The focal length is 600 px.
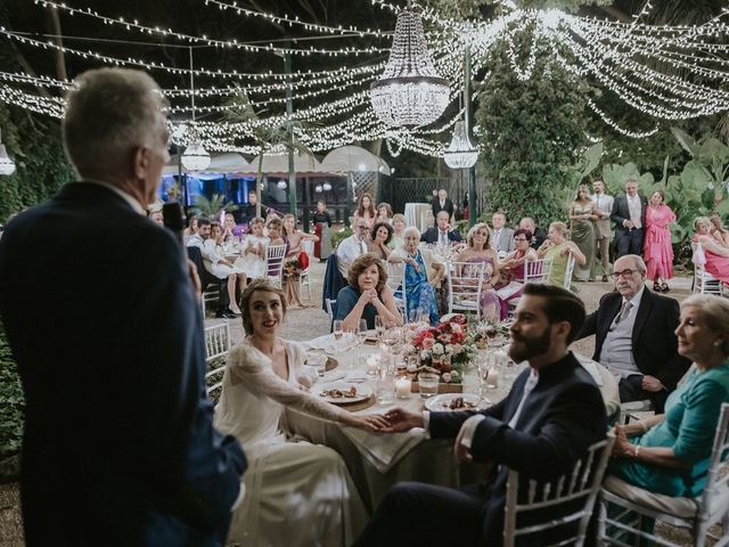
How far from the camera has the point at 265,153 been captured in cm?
1356

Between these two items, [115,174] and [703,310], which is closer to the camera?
[115,174]

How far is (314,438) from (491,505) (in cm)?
98

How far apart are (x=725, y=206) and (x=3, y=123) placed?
1364 centimetres

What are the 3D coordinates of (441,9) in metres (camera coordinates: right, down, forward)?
(1.26, -4.32, 9.88)

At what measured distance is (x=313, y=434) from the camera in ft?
8.75

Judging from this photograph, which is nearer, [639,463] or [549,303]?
[549,303]

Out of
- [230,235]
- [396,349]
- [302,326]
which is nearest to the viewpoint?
[396,349]

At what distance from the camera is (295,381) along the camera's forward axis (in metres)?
2.76

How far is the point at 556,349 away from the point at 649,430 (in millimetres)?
912

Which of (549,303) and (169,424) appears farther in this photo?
(549,303)

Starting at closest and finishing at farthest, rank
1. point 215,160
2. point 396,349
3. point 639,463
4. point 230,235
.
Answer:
point 639,463 → point 396,349 → point 230,235 → point 215,160

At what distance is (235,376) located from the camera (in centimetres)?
252

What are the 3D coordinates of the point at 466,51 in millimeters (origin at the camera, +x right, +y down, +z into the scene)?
(1540, -3347, 9117)

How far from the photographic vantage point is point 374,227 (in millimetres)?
6750

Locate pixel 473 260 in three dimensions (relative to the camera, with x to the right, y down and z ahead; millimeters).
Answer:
(1168, -141, 6480)

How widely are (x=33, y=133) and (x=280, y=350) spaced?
42.3ft

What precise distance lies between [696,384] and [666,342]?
1.22 meters

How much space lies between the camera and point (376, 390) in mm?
2723

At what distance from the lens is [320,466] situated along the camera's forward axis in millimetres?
2402

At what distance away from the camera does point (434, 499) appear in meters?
2.05

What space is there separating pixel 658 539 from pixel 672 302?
151cm

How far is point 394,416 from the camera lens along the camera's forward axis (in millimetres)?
2314
